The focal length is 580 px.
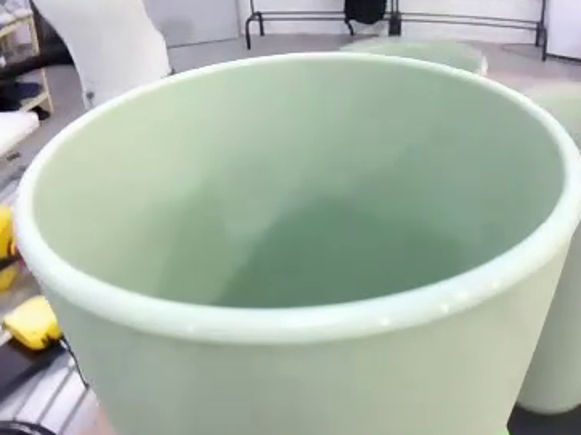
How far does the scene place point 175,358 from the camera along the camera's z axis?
0.062m

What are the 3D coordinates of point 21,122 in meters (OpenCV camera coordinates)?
(-0.497, -0.178, 0.993)

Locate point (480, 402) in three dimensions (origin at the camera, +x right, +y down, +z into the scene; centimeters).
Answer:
(2.6, 2.5, 7.4)

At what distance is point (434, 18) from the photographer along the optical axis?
384.5 cm

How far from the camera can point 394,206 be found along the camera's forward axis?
0.126 meters

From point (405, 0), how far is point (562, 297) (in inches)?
155.53

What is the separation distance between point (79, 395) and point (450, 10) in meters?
3.861

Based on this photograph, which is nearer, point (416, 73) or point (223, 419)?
point (223, 419)

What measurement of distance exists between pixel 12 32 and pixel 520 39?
334.4 centimetres

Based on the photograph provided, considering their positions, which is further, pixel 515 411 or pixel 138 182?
pixel 515 411

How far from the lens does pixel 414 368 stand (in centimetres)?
6.3

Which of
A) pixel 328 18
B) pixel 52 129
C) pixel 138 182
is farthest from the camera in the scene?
pixel 328 18

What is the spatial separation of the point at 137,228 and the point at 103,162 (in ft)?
0.054

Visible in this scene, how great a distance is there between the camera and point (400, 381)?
0.064 m

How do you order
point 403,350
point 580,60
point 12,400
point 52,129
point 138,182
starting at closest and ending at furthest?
1. point 403,350
2. point 138,182
3. point 12,400
4. point 52,129
5. point 580,60

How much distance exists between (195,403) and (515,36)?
4.223 m

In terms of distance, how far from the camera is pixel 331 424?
66 mm

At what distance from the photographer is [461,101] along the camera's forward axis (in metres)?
0.107

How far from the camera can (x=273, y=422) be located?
0.215ft

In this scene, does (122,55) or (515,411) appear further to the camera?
(122,55)

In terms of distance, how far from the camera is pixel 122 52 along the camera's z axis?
24.08 inches

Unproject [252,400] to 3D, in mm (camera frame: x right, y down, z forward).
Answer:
(-4, 21, 64)

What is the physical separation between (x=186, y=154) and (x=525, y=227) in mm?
68
